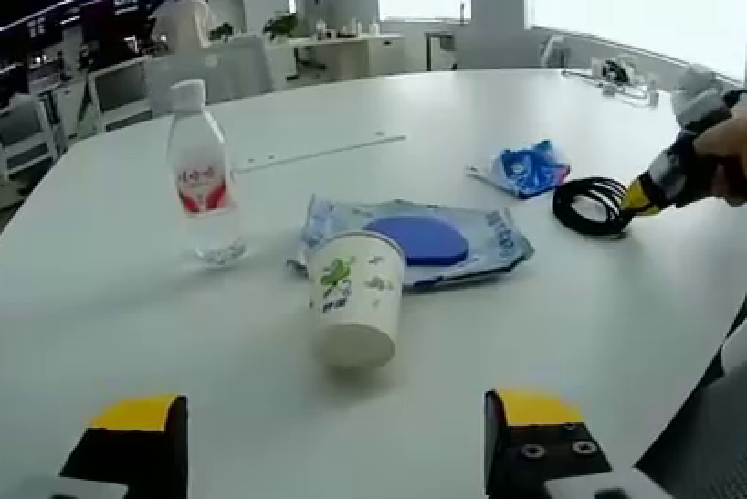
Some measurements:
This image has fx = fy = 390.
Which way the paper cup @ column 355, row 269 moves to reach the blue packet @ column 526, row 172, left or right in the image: right.
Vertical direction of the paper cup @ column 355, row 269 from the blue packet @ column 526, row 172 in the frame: down
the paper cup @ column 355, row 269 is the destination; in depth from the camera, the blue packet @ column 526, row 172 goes closer
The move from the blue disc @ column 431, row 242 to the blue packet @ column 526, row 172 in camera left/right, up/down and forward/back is 165 mm to the right, 87 mm up and 113 mm forward.
